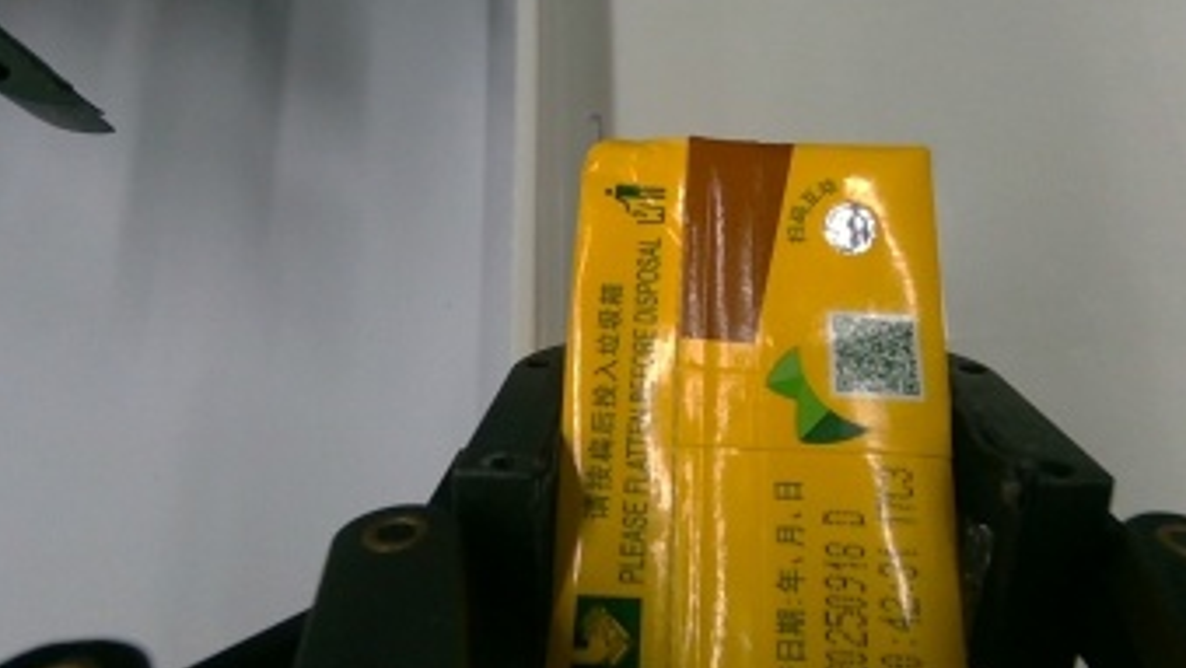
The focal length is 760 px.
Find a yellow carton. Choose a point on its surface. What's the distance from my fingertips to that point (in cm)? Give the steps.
Where the fingertips would meet: pixel (731, 390), depth ≈ 11.2 cm
Yellow carton: pixel (757, 617), depth ≈ 6.7 cm
Forward = object depth - fingertip depth = 6.7 - 11.2 = -4.5 cm
Right of the fingertips ≈ -0.1 cm
Down from the fingertips ≈ 1.7 cm
Total distance = √(forward² + right² + down²) = √((-4.5)² + (-0.1)² + 1.7²) = 4.8 cm
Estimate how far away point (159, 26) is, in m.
0.222
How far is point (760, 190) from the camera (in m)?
0.078
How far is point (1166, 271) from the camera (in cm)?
19.5
